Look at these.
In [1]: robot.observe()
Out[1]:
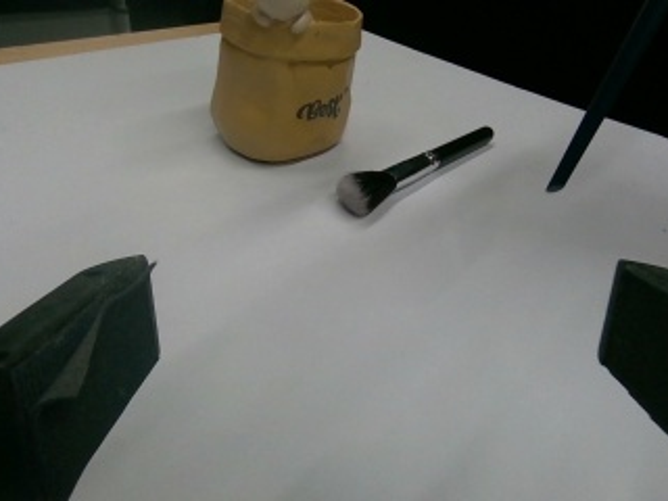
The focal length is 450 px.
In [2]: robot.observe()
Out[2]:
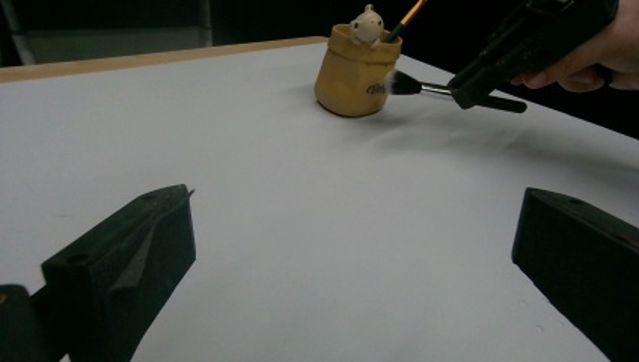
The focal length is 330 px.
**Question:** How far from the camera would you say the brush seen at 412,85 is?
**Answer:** The brush seen at 412,85 appears at a camera distance of 31.1 cm.

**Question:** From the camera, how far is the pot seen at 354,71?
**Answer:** The distance from the camera to the pot seen at 354,71 is 32.1 cm.

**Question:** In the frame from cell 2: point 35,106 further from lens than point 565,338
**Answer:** yes

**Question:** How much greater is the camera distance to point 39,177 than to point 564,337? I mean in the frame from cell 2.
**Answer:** The depth of point 39,177 exceeds that of point 564,337 by 3.4 cm.

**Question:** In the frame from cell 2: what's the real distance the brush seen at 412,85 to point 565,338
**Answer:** Taking depth into account, the brush seen at 412,85 and point 565,338 are 22.7 cm apart.

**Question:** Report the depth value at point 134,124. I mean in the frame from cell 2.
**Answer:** The camera sees point 134,124 at a depth of 28.1 cm.

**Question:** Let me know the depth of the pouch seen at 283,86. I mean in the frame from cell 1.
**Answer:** The photo places the pouch seen at 283,86 at a depth of 23.5 cm.

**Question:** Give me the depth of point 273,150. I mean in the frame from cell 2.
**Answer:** Seen from the camera, point 273,150 lies at a depth of 28.1 cm.

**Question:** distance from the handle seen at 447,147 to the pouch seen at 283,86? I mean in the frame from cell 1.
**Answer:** The handle seen at 447,147 and the pouch seen at 283,86 are 11.3 cm apart.

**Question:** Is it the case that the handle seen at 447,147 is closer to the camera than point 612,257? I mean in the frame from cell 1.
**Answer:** no

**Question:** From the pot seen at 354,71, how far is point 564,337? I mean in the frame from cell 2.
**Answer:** Measured point to point, the pot seen at 354,71 and point 564,337 are 26.0 cm apart.

